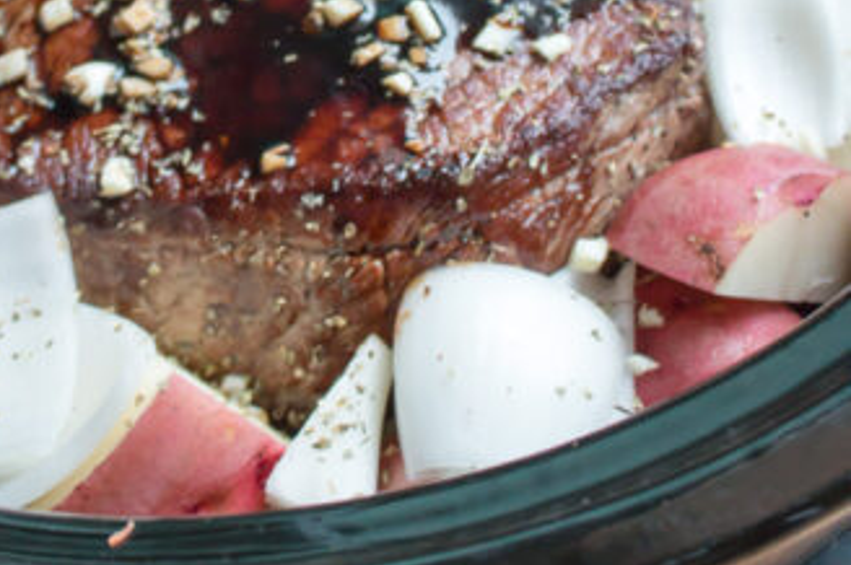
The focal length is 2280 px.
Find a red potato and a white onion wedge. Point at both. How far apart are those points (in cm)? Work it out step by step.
Red potato: pixel (182, 460), depth: about 52.3 cm
White onion wedge: pixel (499, 369), depth: about 50.9 cm
Gap in the image plane: about 7.5 cm
Depth gap = 52.3 - 50.9 = 1.4 cm
Straight-line distance = sqrt(gap in the image plane^2 + depth gap^2) = sqrt(7.5^2 + 1.4^2) = 7.6 cm
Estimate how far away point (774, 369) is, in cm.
42.7
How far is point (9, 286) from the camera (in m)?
0.533
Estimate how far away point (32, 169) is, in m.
0.545
